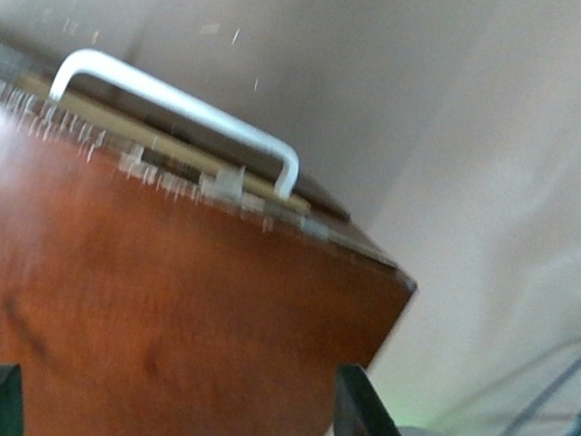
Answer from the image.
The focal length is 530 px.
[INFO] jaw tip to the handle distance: 8.3 in
